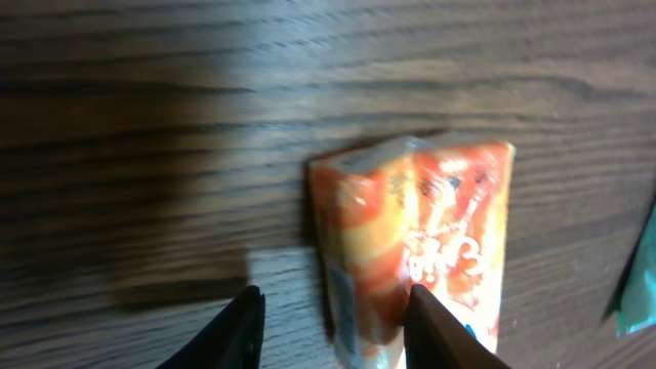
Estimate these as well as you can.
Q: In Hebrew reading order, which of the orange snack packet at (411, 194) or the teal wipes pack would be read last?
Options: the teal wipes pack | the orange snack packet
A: the orange snack packet
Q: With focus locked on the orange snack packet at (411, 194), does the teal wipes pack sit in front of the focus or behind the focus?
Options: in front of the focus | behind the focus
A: behind the focus
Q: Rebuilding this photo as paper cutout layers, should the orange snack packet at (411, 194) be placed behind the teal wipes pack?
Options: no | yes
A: no
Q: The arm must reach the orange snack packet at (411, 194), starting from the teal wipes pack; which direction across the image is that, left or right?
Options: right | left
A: left
